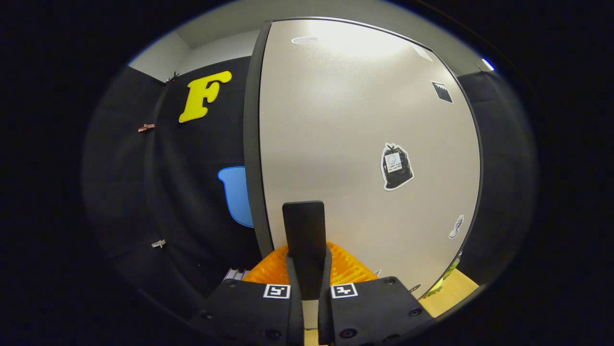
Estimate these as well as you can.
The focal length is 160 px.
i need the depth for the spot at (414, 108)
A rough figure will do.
14 cm.
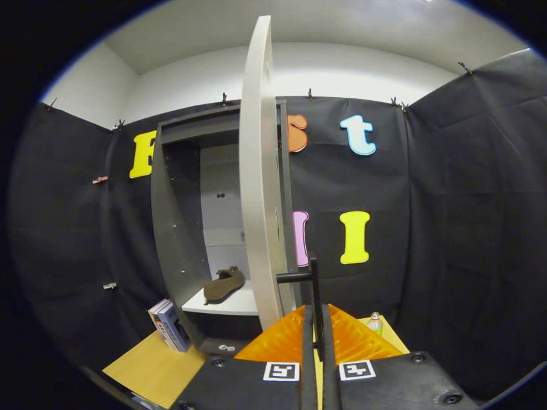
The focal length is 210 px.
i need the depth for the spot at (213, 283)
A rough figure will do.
53 cm.
